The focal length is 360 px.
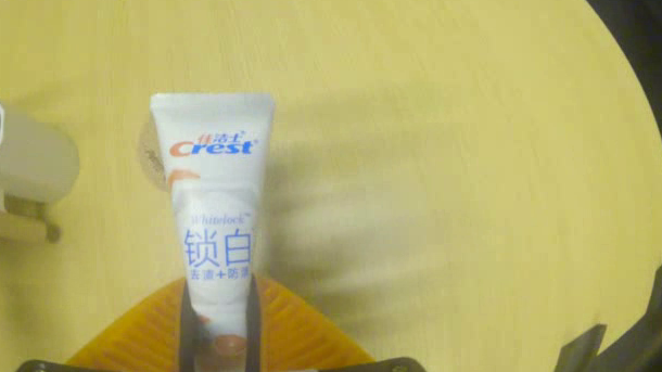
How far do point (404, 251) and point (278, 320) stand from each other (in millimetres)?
194

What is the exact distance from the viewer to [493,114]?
325mm

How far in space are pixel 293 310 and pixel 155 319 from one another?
1.88 inches

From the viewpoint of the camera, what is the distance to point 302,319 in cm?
11.5

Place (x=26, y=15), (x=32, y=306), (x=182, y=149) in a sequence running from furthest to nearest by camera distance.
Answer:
(x=26, y=15), (x=32, y=306), (x=182, y=149)

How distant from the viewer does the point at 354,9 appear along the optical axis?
0.351 m

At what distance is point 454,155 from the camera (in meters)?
0.311

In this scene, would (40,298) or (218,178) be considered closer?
(218,178)

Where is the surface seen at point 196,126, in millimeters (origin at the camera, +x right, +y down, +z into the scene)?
(-41, -21, 103)

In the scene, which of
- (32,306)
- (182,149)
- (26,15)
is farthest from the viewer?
(26,15)

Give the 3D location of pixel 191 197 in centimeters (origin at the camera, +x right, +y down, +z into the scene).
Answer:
(-4.3, 0.4, 10.6)

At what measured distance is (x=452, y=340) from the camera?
273mm

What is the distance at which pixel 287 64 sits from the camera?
32.8 cm

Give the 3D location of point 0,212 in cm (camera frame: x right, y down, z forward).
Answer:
(-27.3, 3.2, 20.6)

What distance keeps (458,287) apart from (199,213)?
0.823 ft

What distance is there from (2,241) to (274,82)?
358mm

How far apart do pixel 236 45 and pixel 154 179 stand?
178 millimetres

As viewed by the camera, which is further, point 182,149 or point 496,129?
point 496,129

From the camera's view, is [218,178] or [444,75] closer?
[218,178]

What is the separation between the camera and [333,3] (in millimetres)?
353

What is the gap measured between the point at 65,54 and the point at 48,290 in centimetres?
32.9

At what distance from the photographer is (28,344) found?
0.239 m

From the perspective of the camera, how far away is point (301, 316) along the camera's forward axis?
0.385ft
